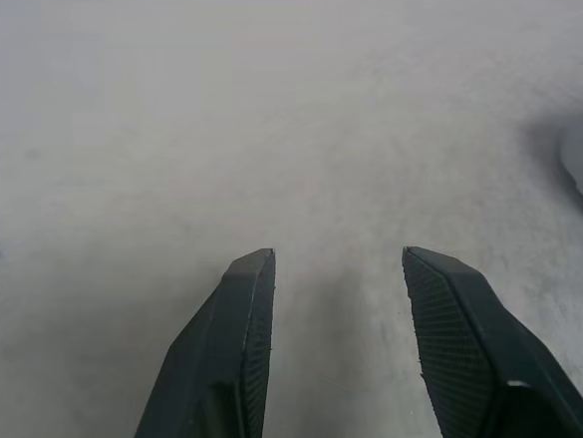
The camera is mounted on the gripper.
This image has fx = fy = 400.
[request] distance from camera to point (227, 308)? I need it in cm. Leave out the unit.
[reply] 6.8
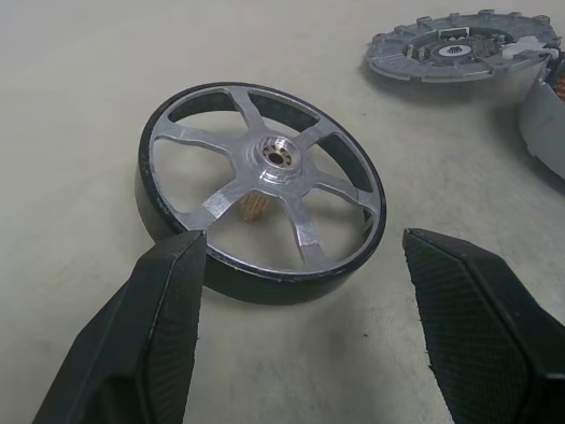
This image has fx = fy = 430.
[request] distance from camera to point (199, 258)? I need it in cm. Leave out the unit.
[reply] 9.1
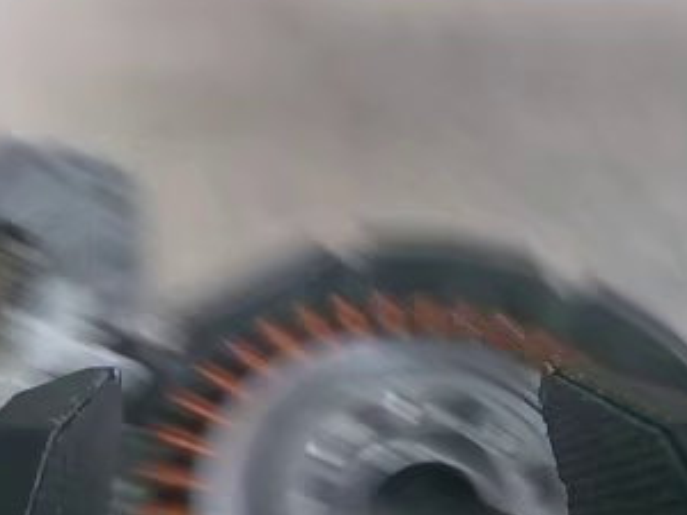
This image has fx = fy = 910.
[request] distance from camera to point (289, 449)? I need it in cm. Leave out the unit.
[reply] 12.1
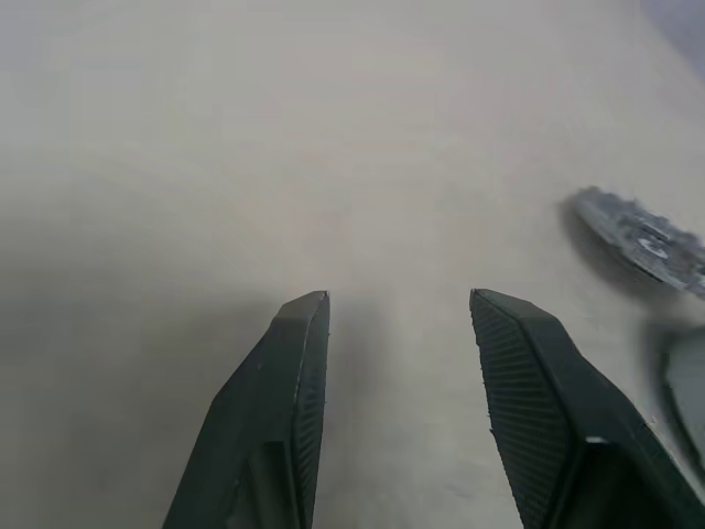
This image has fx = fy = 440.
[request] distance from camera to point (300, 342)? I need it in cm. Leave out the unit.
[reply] 7.2
